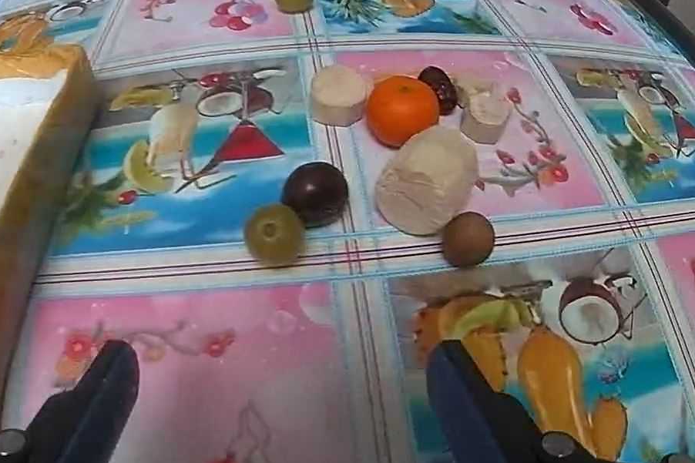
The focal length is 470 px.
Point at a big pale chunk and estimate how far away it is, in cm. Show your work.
Position in the image: (428, 180)
Opposite edges: (399, 149), (459, 214)
Span in pixels = sqrt((459 - 399)^2 + (214 - 149)^2) = 88 px
Actual span: about 3.4 cm
Distance = focal length * actual span / span in pixels = 470 * 3.4 / 88 = 18.2 cm
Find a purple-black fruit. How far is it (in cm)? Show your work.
Position in the image: (316, 193)
Opposite edges: (293, 170), (342, 216)
Span in pixels = sqrt((342 - 293)^2 + (216 - 170)^2) = 67 px
Actual span: about 2.7 cm
Distance = focal length * actual span / span in pixels = 470 * 2.7 / 67 = 18.9 cm
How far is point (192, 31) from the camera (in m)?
0.29
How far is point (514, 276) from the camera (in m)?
0.18
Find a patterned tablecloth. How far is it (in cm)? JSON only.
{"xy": [227, 431], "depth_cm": 14.9}
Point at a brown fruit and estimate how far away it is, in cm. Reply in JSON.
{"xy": [468, 239], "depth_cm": 16.8}
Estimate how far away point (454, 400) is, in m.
0.09
